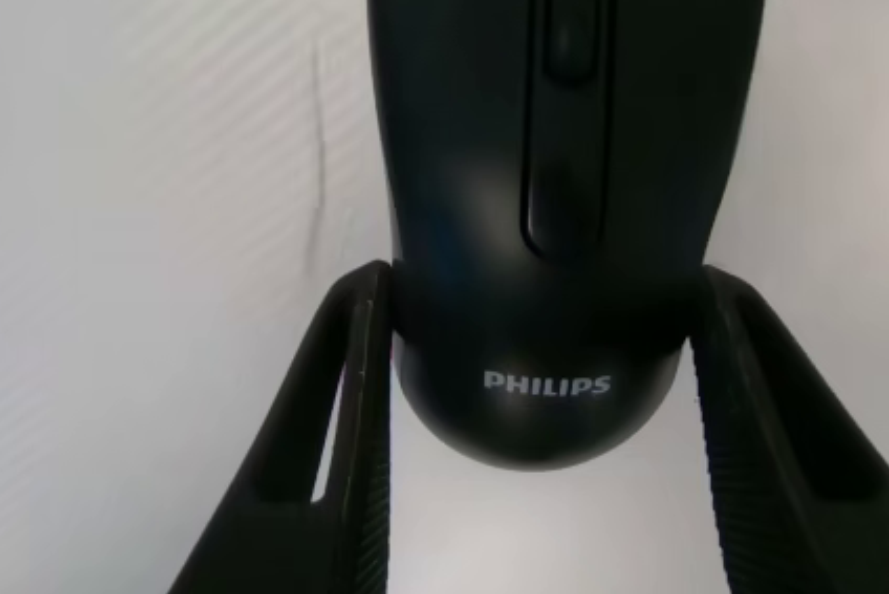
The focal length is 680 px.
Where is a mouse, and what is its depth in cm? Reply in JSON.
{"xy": [562, 47], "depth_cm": 8.8}
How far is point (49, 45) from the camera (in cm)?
16.9
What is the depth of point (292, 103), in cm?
17.6
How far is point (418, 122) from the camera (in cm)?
9.6
